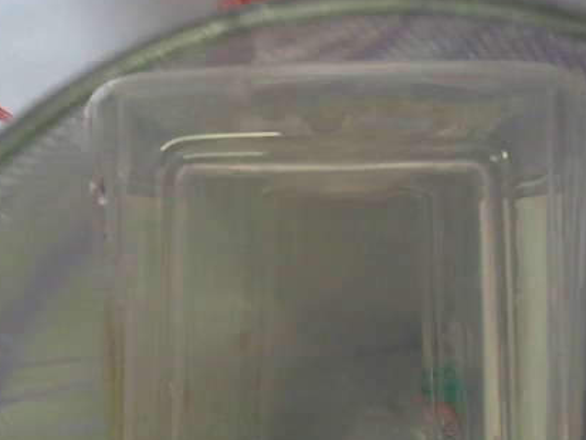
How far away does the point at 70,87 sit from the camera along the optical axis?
163 mm

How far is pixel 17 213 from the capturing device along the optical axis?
166 mm

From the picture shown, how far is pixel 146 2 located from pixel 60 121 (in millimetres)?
240

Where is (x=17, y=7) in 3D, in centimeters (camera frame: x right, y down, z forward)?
(-18.1, -13.9, 38.1)

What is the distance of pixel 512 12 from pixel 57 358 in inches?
7.00

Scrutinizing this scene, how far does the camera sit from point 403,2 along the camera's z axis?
143 millimetres

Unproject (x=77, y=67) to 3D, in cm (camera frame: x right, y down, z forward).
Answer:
(-16.0, -11.3, 42.7)

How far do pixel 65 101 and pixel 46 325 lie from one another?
0.250 feet

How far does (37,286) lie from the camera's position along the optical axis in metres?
0.18

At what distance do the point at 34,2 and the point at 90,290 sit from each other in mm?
263

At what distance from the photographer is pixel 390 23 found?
0.480ft

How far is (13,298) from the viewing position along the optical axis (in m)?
0.18

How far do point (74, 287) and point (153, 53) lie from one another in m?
0.08

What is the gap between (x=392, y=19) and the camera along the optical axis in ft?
0.48

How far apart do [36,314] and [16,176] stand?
49 mm

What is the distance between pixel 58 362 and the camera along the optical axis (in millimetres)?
194

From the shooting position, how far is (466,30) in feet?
0.47

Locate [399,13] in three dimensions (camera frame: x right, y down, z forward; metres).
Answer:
(0.027, -0.053, 0.144)
